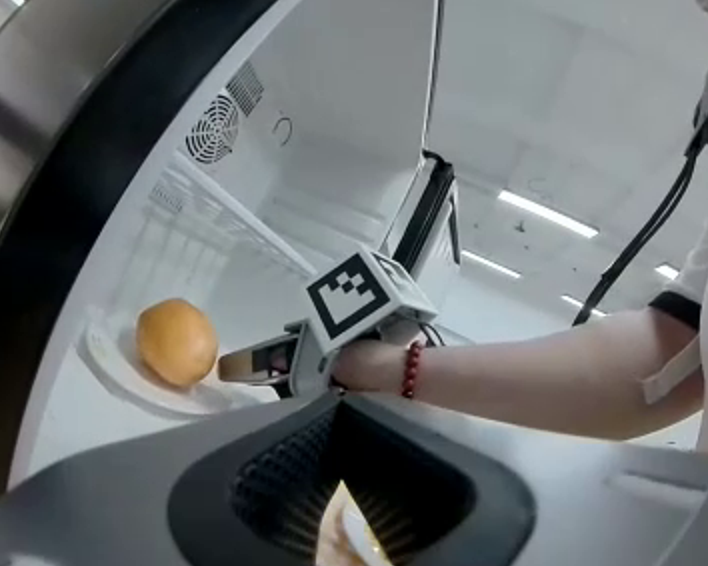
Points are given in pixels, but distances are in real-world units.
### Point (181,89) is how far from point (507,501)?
12.4 cm

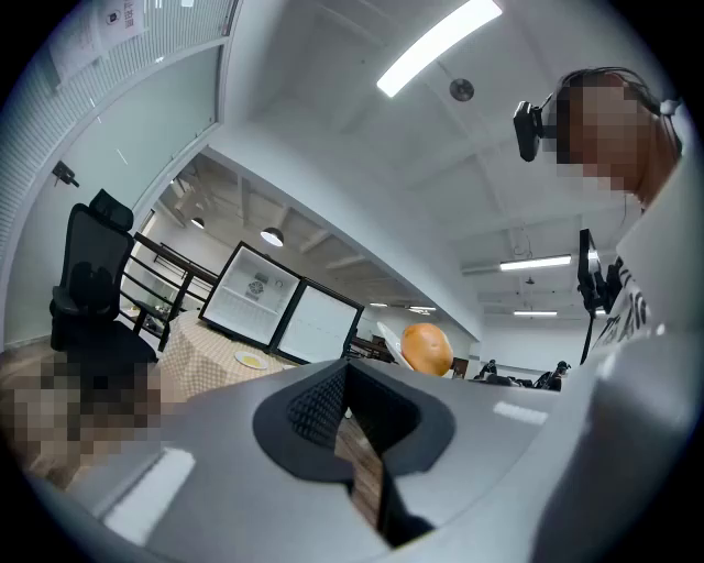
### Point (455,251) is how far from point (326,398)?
441.0 cm

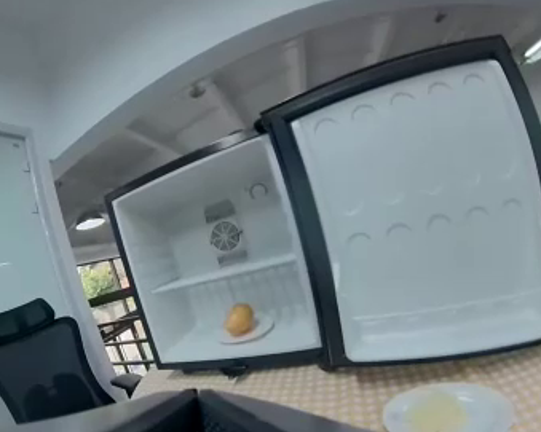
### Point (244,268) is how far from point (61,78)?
231.6 cm

